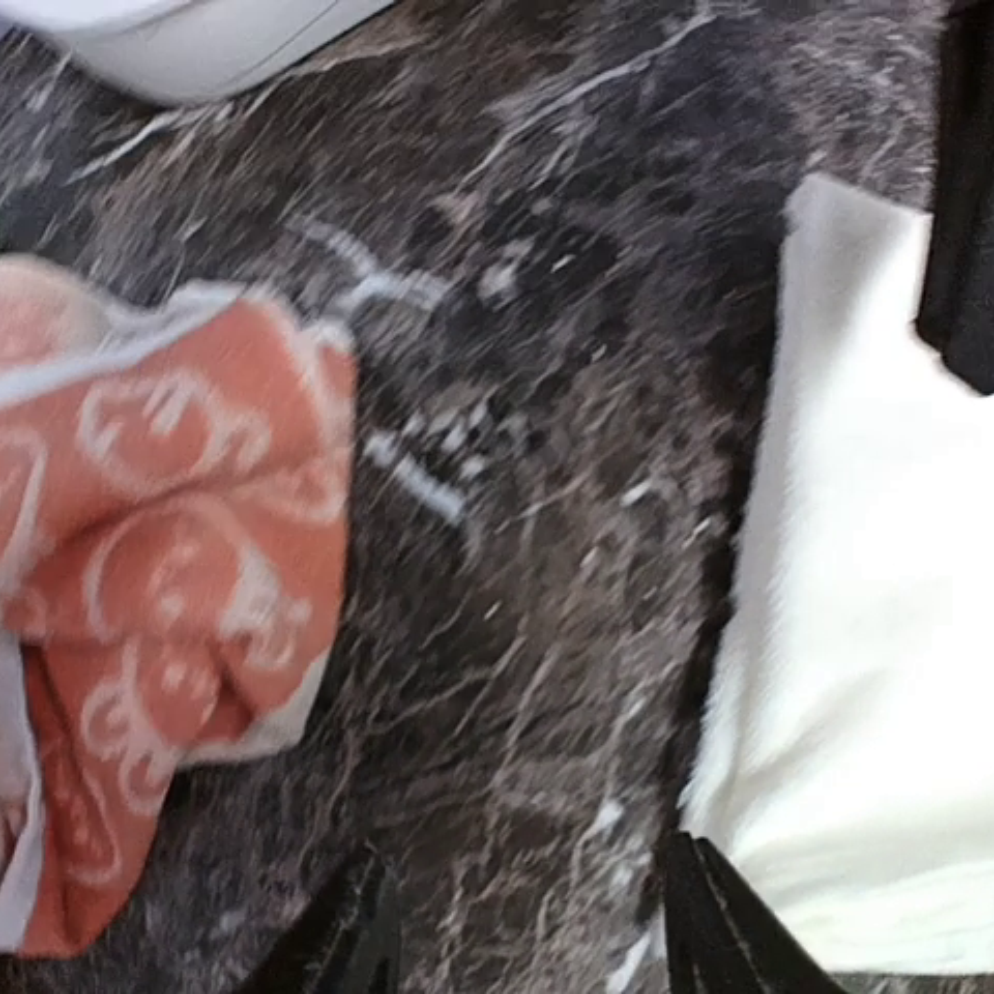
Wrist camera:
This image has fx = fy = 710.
### Suppose a fan blew on the cream-white towel @ (887, 777) from the side that faces away from the centre of the picture. Which way would it get pushed, left or right?
A. right
B. left
B

### Would taping a card over the left half of the image leave the orange towel @ (112, 481) mostly uncovered?
A. yes
B. no
B

